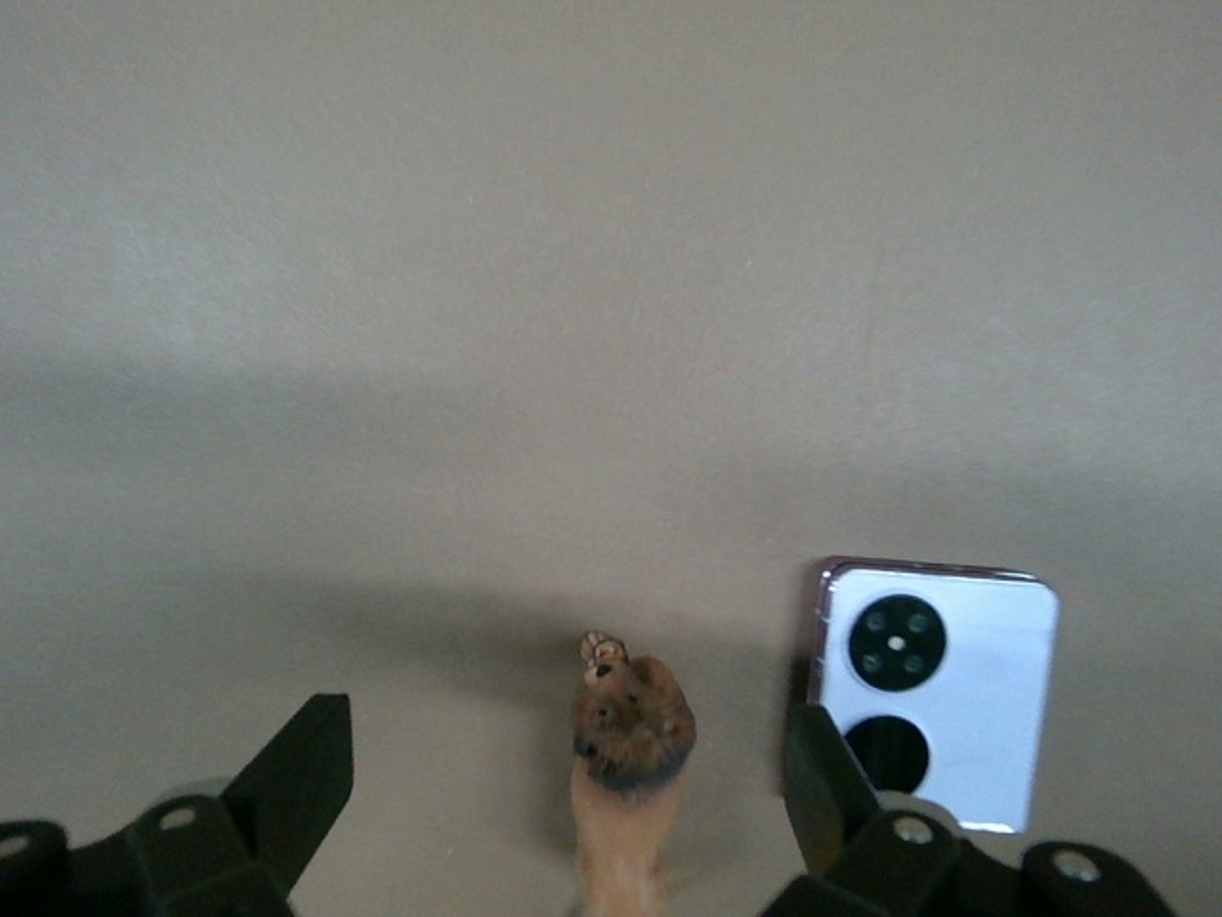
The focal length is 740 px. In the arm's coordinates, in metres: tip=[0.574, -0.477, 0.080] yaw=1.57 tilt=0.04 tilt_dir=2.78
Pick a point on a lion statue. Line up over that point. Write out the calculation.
Lion statue: pixel (631, 755)
Spot straight below the gripper: (574, 713)
Offset right in the picture ≈ 0.014 m
Offset up in the picture ≈ -0.009 m
Picture right, in the arm's axes = (cos(yaw), sin(yaw)) = (cos(1.57), sin(1.57)) = (0.001, 1.000)
Picture up, in the arm's axes = (-sin(yaw), cos(yaw)) = (-1.000, 0.001)
Move = offset right · picture right + offset up · picture up = 0.014 · (0.001, 1.000) + (-0.009) · (-1.000, 0.001) = (0.009, 0.014) m
Goal = tip + move = (0.574, -0.477) + (0.009, 0.014) = (0.583, -0.463) m
Distance to move = √(0.009² + 0.014²) = 0.017 m
Lined up before moving (within 0.02 m)? 0.017 < 0.02, so yes
